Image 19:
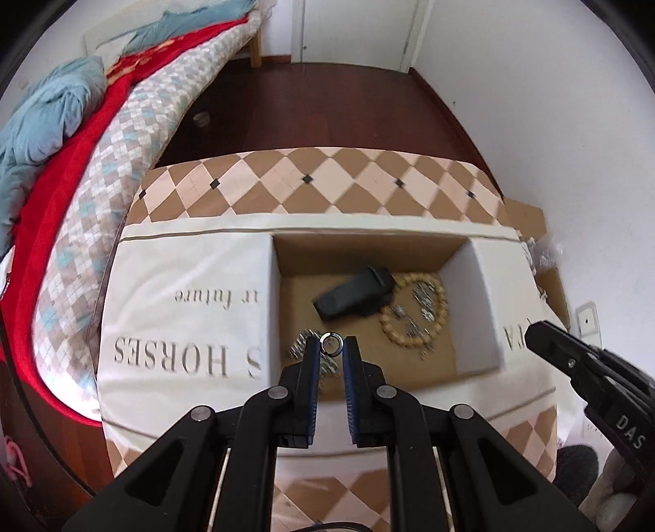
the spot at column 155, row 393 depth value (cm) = 18.4
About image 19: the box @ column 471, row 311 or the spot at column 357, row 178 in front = box @ column 471, row 311
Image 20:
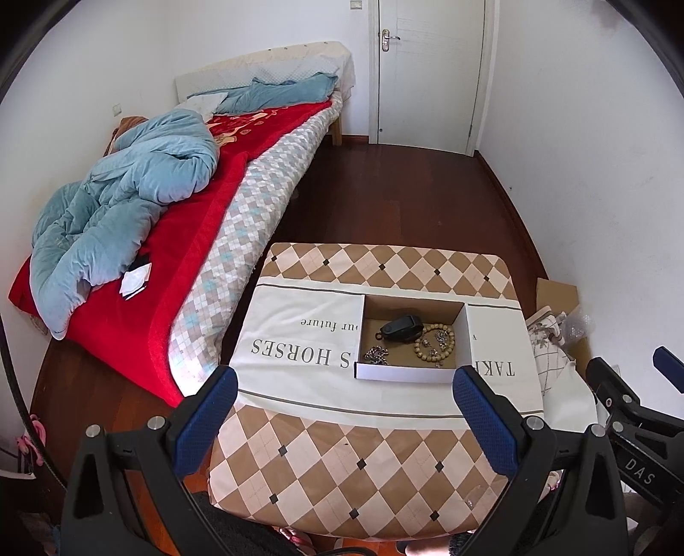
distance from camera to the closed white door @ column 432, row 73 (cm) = 140.3
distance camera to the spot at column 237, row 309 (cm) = 60.4
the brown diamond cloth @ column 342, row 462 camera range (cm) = 32.9
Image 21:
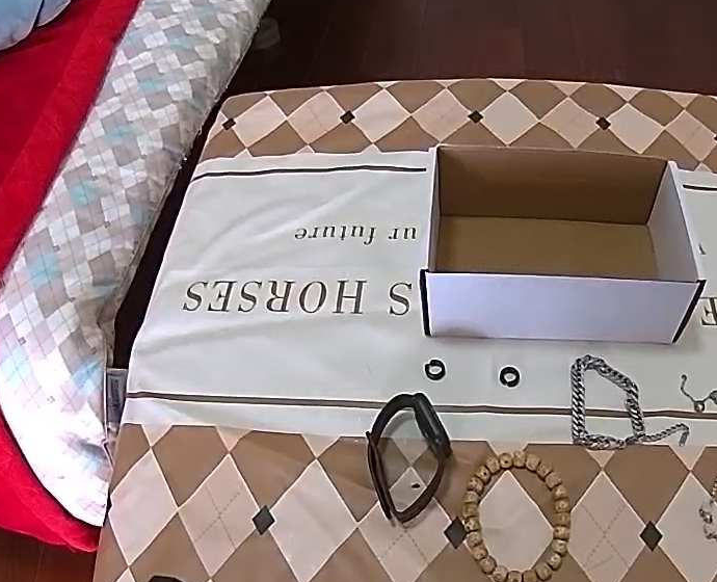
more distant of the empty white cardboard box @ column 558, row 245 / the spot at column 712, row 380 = empty white cardboard box @ column 558, row 245
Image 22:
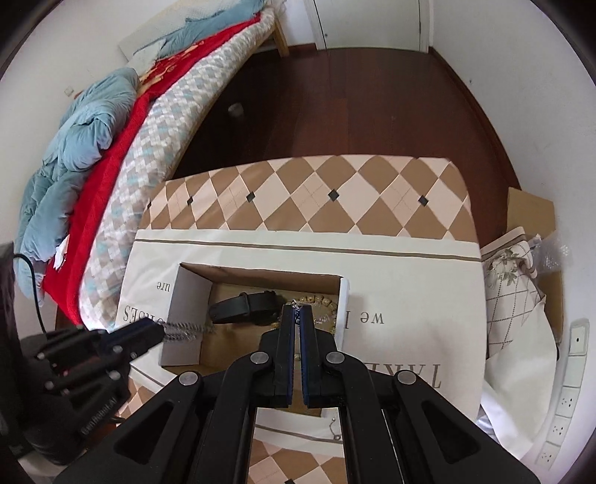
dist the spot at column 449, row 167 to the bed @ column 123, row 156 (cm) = 73.6
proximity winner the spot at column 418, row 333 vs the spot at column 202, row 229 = spot at column 418, row 333
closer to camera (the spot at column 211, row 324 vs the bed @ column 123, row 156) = spot at column 211, row 324
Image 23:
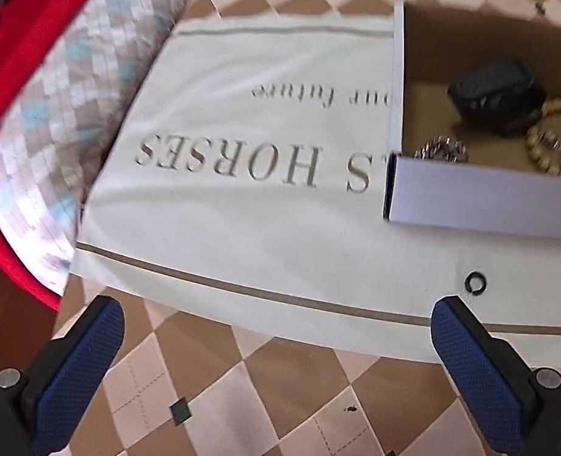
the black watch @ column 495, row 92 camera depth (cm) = 18.6
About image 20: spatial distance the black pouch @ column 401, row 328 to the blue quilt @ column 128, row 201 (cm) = 85.1
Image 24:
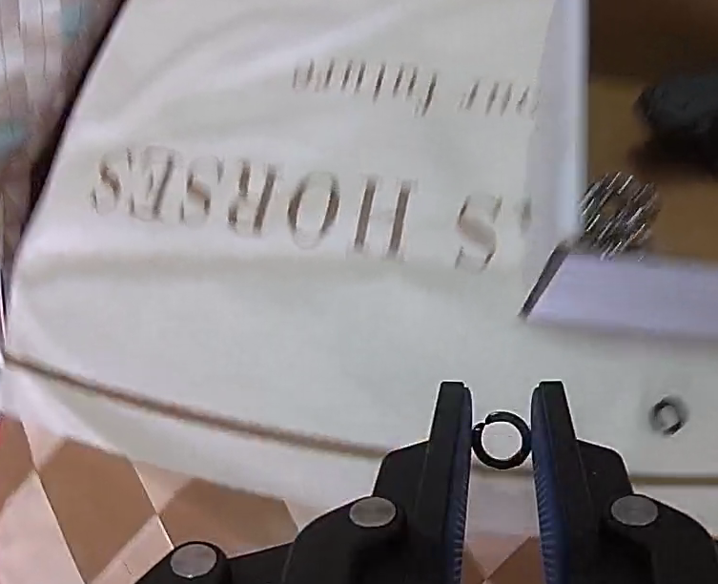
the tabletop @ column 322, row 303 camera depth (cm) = 21.8
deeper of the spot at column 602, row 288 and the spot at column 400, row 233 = spot at column 400, row 233
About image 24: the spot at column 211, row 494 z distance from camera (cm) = 20.2
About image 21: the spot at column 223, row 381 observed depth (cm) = 44.2
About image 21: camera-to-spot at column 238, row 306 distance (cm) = 48.1
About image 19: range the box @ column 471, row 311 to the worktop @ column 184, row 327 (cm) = 27.2
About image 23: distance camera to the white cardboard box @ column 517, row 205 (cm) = 16.3
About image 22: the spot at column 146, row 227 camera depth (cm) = 37.1
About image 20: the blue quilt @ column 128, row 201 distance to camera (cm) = 57.8
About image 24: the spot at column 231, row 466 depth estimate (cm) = 20.4
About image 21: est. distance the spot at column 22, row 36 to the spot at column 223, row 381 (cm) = 62.6
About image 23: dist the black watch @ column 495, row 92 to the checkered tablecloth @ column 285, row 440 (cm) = 23.1
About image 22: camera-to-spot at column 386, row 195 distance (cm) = 27.5
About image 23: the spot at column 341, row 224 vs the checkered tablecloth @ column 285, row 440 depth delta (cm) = 4.1
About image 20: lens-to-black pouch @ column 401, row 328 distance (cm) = 41.1
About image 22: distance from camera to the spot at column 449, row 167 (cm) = 26.9
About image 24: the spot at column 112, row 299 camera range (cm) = 22.7
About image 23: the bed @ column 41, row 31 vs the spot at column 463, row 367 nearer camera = spot at column 463, row 367
